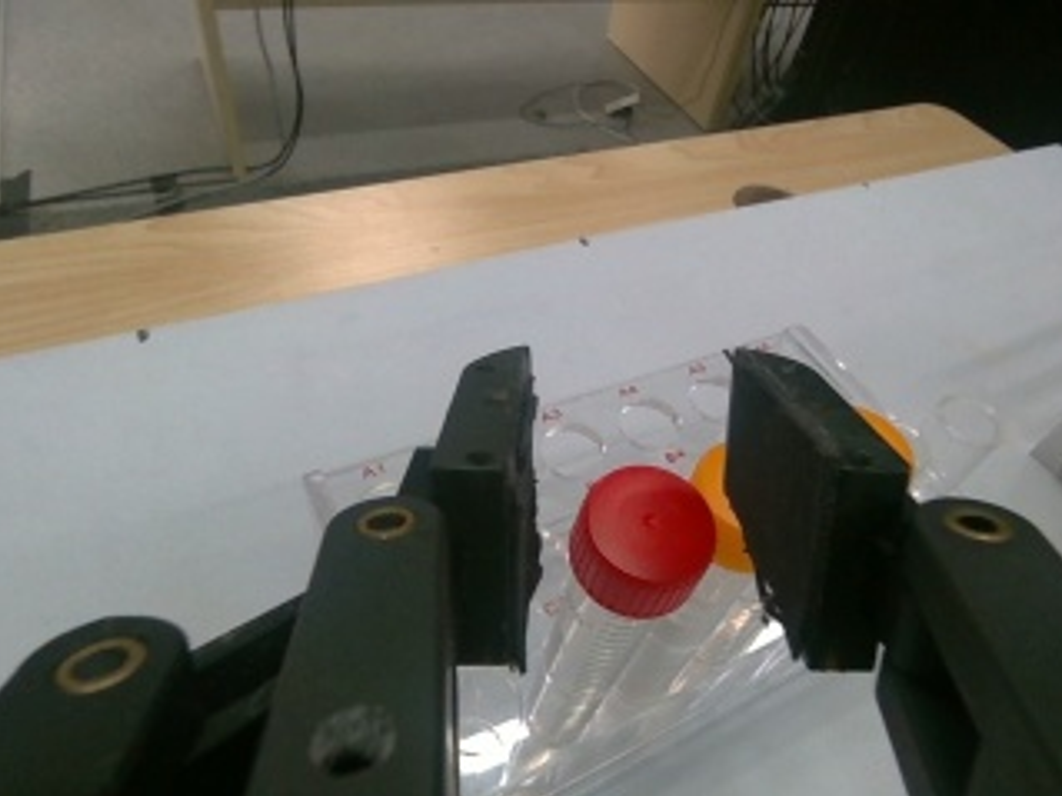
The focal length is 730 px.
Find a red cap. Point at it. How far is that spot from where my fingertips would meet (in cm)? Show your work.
Where the fingertips would meet: at (623, 412), depth ≈ 11.2 cm
Red cap: at (644, 527), depth ≈ 10.5 cm
Forward = object depth - fingertip depth = 10.5 - 11.2 = -0.7 cm
Right of the fingertips ≈ 0.2 cm
Down from the fingertips ≈ 1.7 cm
Distance = √(forward² + right² + down²) = √((-0.7)² + 0.2² + 1.7²) = 1.8 cm
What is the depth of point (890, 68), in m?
1.27
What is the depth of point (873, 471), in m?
0.07
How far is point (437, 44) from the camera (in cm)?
205.3
